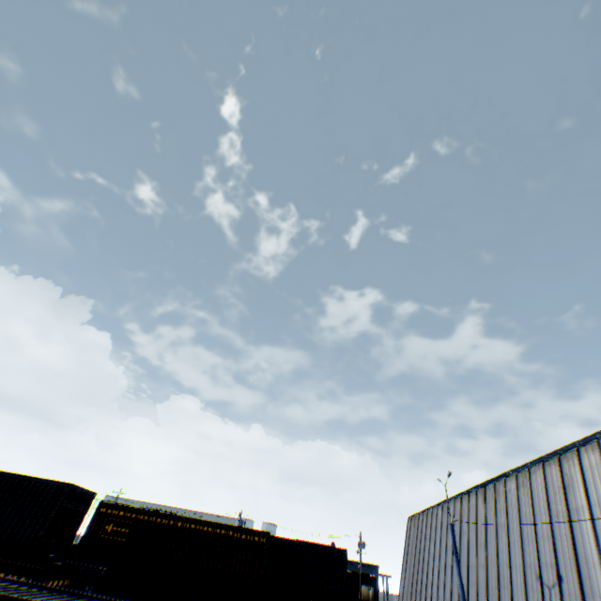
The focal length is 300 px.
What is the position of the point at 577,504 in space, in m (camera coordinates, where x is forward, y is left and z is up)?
(15.32, -14.15, -10.41)

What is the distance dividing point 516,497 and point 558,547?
14.1ft

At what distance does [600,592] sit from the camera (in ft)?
42.5

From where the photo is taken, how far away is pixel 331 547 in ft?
72.1

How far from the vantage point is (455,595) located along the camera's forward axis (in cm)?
2339

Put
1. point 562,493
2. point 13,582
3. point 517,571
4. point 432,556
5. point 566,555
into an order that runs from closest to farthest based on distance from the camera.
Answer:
1. point 13,582
2. point 566,555
3. point 562,493
4. point 517,571
5. point 432,556

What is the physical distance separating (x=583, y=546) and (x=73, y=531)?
25.4 m

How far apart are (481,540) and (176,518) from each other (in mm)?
22272

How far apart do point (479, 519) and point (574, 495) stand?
408 inches

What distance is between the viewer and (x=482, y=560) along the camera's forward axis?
21547 millimetres

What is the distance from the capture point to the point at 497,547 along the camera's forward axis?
20375 mm

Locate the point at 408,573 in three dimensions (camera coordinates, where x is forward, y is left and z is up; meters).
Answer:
(33.81, -12.10, -30.70)

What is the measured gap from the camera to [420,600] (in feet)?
94.8

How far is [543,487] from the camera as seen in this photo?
1780 cm

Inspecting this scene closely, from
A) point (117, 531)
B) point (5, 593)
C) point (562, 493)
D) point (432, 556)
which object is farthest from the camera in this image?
point (432, 556)

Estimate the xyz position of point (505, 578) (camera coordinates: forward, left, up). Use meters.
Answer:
(18.70, -12.77, -17.33)

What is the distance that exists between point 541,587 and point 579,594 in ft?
9.43

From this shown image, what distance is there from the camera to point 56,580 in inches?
505

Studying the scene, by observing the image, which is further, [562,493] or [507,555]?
[507,555]

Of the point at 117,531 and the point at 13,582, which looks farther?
the point at 117,531

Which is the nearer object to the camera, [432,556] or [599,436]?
[599,436]

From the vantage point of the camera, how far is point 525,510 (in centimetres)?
1884

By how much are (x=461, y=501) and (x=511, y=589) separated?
30.3 feet
